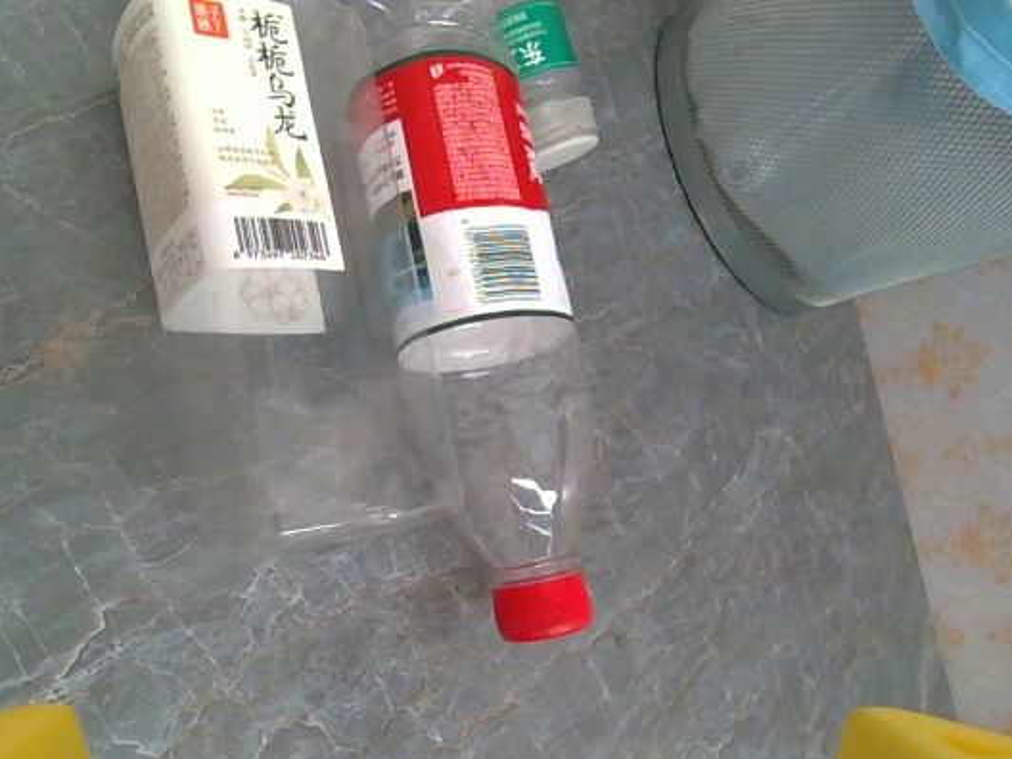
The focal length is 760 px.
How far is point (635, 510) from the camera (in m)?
0.35
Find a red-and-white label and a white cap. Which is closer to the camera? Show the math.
Red-and-white label: pixel (455, 152), depth ≈ 23.8 cm
White cap: pixel (562, 123), depth ≈ 29.6 cm
Depths: 23.8 < 29.6
Closer to the camera: red-and-white label
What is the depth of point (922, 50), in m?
0.33
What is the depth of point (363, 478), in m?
0.26
